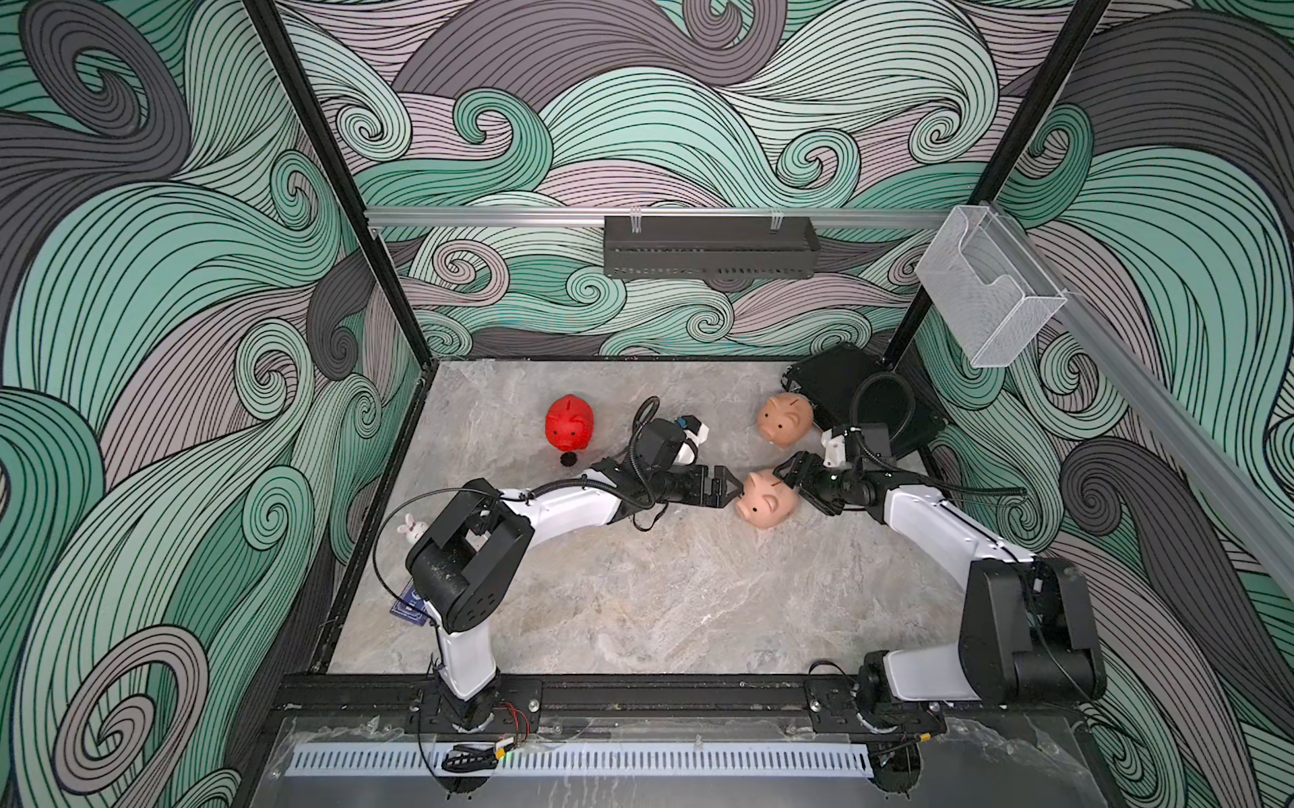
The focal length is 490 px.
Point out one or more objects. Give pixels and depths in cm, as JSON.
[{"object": "red piggy bank", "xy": [570, 425], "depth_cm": 100.3}]
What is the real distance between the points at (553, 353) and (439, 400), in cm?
29.7
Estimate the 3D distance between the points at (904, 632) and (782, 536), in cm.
24.1
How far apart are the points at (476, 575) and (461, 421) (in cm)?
70.0
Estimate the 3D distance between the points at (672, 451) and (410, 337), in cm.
80.4
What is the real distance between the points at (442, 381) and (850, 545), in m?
0.972
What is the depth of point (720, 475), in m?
0.780
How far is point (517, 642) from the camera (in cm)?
81.4
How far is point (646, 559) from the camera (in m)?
0.905
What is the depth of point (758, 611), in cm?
85.1
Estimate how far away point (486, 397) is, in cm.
116.4
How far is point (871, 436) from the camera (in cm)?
71.7
